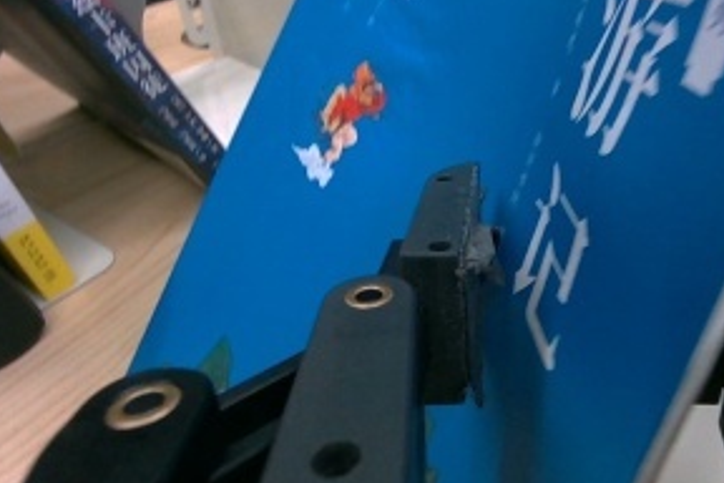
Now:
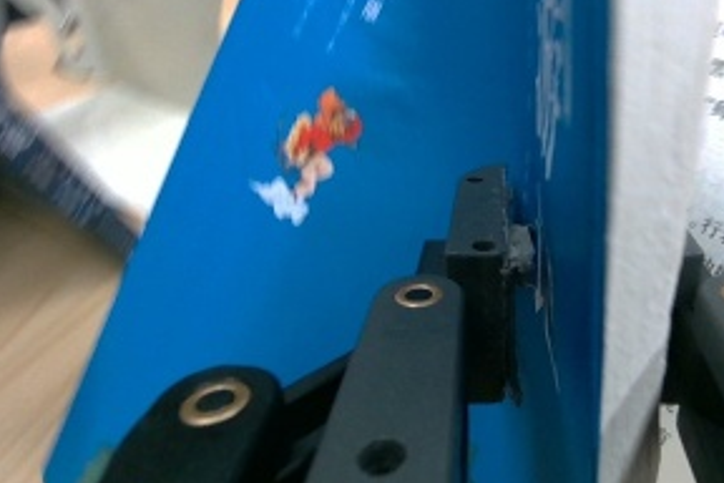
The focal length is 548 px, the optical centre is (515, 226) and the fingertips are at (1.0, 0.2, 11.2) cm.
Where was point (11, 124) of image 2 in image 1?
[153, 70]
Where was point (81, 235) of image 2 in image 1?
[200, 169]
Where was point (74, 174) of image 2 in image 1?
[196, 117]
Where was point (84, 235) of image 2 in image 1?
[202, 170]
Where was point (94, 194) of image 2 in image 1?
[211, 135]
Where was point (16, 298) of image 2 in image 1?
[147, 227]
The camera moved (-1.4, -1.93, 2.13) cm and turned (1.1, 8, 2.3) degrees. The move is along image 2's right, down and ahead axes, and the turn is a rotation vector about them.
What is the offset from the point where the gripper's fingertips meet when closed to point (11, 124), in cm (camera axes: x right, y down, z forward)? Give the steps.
Match in image 1: (153, 70)
Lens distortion: small
Without the rotation = (153, 70) rotated by (-1.1, -8, -2.3) degrees = (27, 82)
Disparity in y = 82 − 124 = -42 px
Pixels from centre = 82 − 226 = -144 px
Depth = (focal length × move down − pixels from centre × move ahead) ÷ disparity = (548 × (-1.93) − (-144) × 2.13) ÷ (-42) = (-1057.64 − (-306.72)) ÷ (-42) = -750.92 ÷ (-42) = 17.9 cm
Right of the camera ≈ -16.7 cm
Down from the camera ≈ -3.4 cm
Offset = (right, down, depth) − fingertips = (-16.7, -3.4, 17.9) − (1.0, 0.2, 11.2) = (-17.7, -3.6, 6.7) cm
Is that point where the fingertips would close? no
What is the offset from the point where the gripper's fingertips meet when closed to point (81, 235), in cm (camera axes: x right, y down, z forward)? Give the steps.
Match in image 1: (200, 169)
Lens distortion: small
Without the rotation = (200, 169) rotated by (-1.1, -8, -2.3) degrees = (87, 190)
Disparity in y = 190 − 235 = -45 px
Pixels from centre = 190 − 226 = -36 px
Depth = (focal length × move down − pixels from centre × move ahead) ÷ disparity = (548 × (-1.93) − (-36) × 2.13) ÷ (-45) = (-1057.64 − (-76.68)) ÷ (-45) = -980.96 ÷ (-45) = 21.8 cm
Right of the camera ≈ -17.5 cm
Down from the camera ≈ 0.3 cm
Offset = (right, down, depth) − fingertips = (-17.5, 0.3, 21.8) − (1.0, 0.2, 11.2) = (-18.5, 0.1, 10.6) cm
Is that point where the fingertips would close? no
